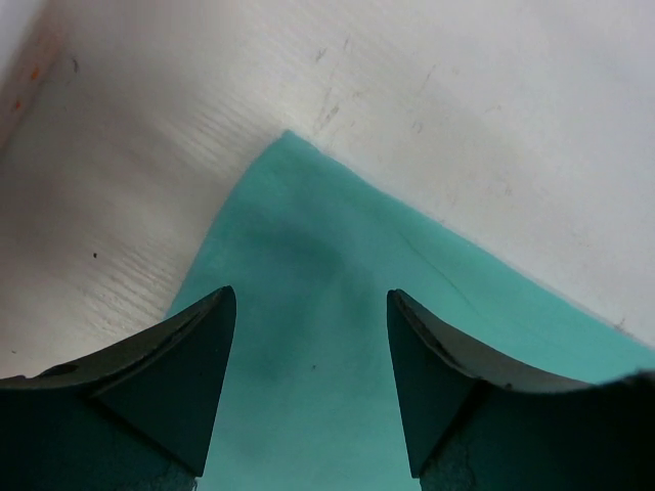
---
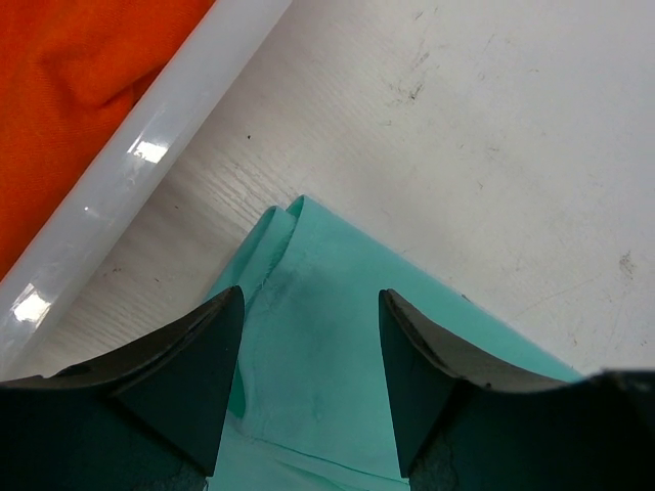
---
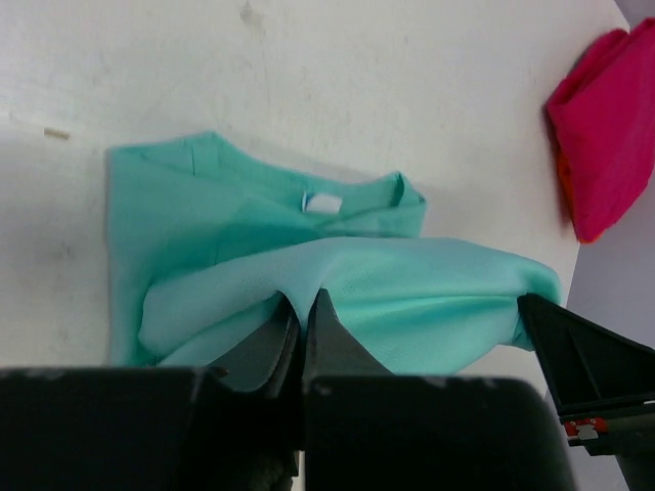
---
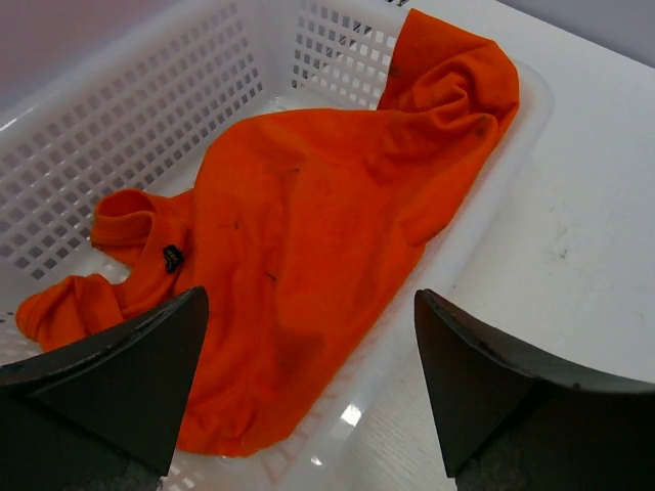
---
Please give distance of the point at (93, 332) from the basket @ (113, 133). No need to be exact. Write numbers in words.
One hundred forty millimetres.
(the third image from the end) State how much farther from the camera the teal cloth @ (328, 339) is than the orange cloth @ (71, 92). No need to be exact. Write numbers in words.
One hundred six millimetres.
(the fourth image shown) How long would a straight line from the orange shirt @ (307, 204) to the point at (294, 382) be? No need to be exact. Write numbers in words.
One hundred nineteen millimetres.
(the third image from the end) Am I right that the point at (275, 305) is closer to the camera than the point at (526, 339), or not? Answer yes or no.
Yes.
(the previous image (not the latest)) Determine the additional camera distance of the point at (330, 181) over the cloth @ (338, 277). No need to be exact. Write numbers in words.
One hundred twenty-seven millimetres.
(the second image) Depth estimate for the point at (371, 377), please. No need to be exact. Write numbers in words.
Two hundred twenty-three millimetres.
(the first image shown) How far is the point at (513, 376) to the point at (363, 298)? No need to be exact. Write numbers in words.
One hundred fifteen millimetres.
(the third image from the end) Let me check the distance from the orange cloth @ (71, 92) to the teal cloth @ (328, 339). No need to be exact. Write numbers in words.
One hundred fifty-five millimetres.
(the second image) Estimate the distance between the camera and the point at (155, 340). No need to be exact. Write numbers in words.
Ninety-three millimetres.
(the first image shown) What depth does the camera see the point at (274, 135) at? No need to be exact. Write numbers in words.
One hundred sixty-three millimetres.
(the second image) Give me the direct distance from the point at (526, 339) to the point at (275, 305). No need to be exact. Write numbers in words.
One hundred sixty-four millimetres.
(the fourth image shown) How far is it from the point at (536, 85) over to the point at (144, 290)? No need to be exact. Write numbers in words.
Two hundred eighty-eight millimetres.
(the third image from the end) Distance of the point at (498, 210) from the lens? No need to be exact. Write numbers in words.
Two hundred forty-four millimetres.
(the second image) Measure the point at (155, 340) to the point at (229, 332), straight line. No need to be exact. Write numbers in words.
Thirty-seven millimetres.
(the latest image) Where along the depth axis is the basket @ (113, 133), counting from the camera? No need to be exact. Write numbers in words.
Two hundred eighty-six millimetres.
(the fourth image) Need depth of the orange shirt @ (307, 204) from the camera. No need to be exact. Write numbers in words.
Two hundred seventy-three millimetres.
